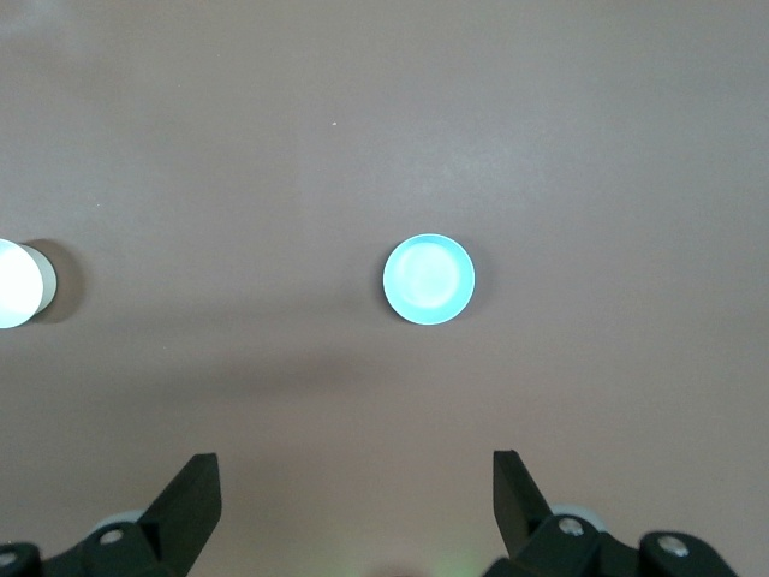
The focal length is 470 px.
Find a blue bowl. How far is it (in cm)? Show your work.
Position in the image: (428, 269)
Endpoints: (383, 278), (474, 278)
Apparent span = 474 - 383 = 91 px
Real span ≈ 12.1 cm
Distance = focal length * real span / apparent span = 470 * 12.1 / 91 = 62.5 cm
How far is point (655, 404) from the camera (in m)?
0.675
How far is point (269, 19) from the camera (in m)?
0.600
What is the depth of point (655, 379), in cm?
67.0
